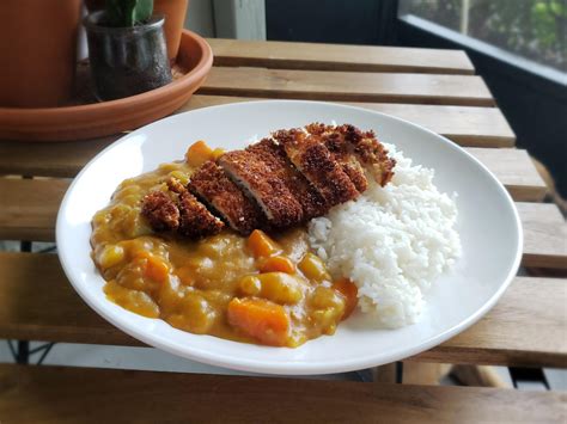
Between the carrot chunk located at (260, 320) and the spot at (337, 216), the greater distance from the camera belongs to the spot at (337, 216).
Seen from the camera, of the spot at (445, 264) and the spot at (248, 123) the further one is the spot at (248, 123).
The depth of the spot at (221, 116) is 63.0 cm.
